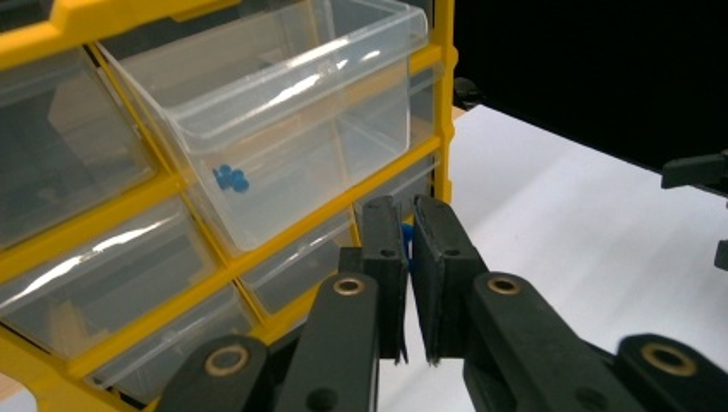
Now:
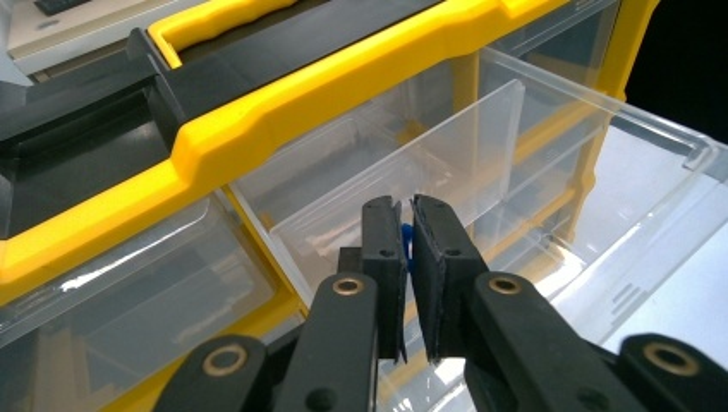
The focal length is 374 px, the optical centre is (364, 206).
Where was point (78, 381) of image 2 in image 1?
out of view
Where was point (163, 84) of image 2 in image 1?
out of view
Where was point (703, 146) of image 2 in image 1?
[408, 10]
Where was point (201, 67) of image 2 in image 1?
out of view
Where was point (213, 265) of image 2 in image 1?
[92, 128]
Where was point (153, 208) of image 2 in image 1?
[29, 45]
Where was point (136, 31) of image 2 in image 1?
out of view
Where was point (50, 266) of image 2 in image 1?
out of view
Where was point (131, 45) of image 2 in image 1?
out of view
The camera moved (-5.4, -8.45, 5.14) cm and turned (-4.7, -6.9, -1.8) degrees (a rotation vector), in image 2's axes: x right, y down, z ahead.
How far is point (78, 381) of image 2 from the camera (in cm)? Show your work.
Same point in image 1: out of view, so can't triangulate
Depth: about 14.7 cm
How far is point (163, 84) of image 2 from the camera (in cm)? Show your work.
Same point in image 1: out of view, so can't triangulate
Depth: about 14.4 cm
